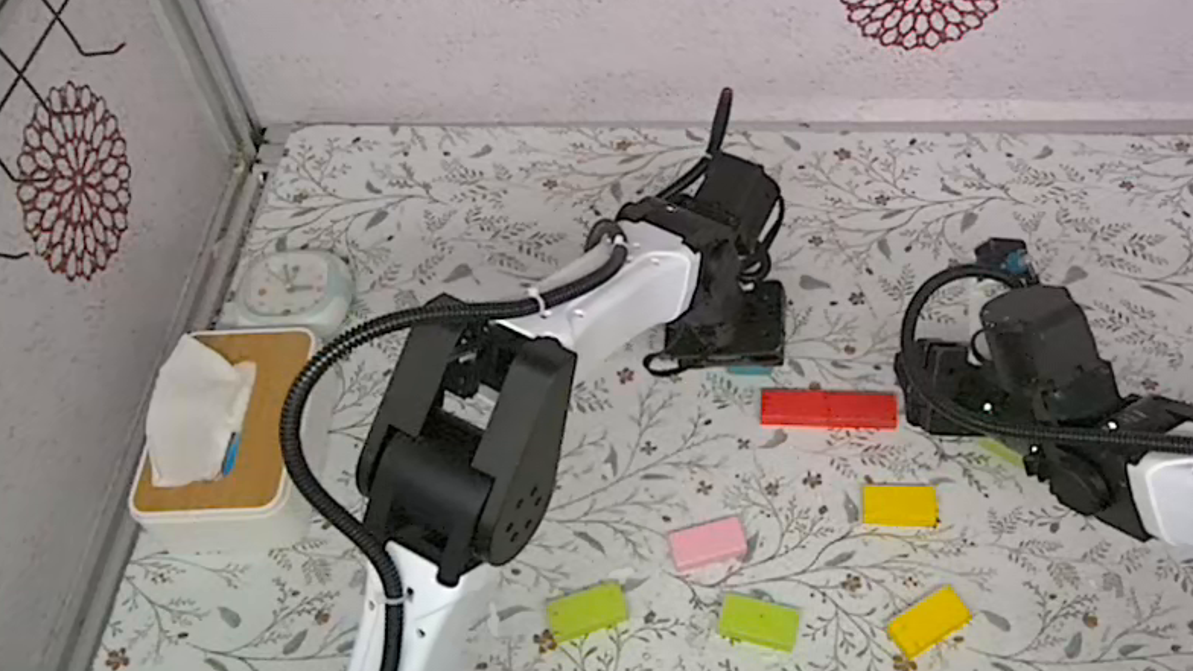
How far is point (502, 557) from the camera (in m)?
0.60
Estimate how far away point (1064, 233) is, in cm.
115.4
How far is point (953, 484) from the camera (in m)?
0.98
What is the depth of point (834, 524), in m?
0.95
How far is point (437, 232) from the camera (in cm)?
115.4
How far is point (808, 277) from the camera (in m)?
1.12
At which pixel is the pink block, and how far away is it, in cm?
(723, 539), 93.3 cm
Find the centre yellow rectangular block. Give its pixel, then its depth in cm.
(881, 504), 96.5 cm
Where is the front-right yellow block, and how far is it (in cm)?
(930, 620), 89.2 cm
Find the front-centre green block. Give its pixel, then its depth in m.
(744, 620), 0.894 m
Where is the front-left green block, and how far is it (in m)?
(604, 606), 0.904 m
